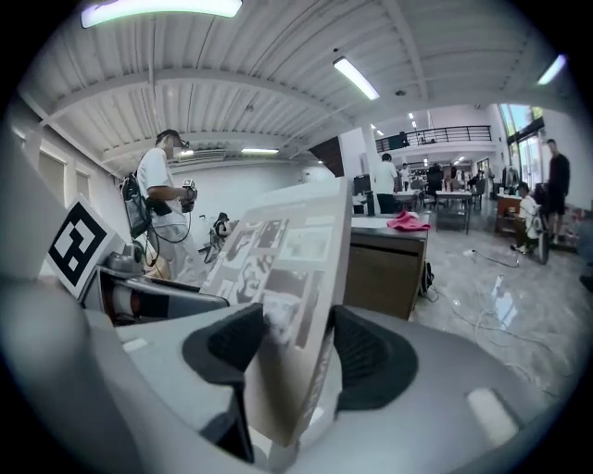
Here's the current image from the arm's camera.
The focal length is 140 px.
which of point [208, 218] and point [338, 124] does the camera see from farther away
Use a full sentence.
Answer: Seen from the camera, of point [208, 218] and point [338, 124] the further one is point [208, 218].
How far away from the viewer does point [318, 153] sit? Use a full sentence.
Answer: The photo places point [318, 153] at a depth of 4.46 m.
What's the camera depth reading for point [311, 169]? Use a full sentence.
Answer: Point [311, 169] sits 5.50 m from the camera.
